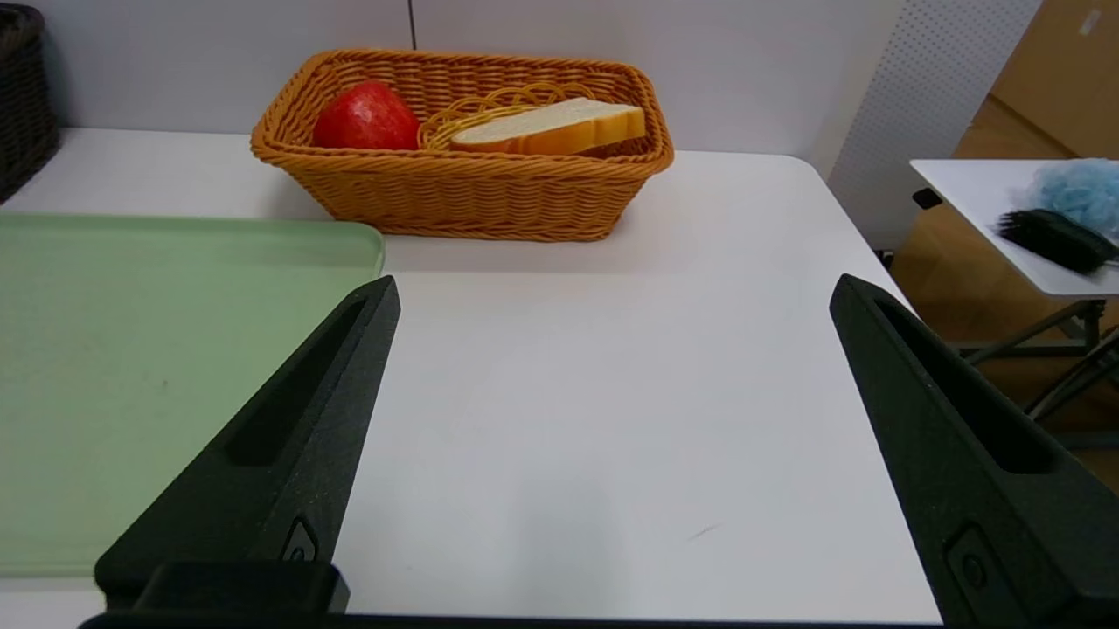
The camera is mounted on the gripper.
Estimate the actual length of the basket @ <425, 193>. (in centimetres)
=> About 28.2 cm.
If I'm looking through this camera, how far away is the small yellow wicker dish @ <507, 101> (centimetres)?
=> About 51.5 cm.
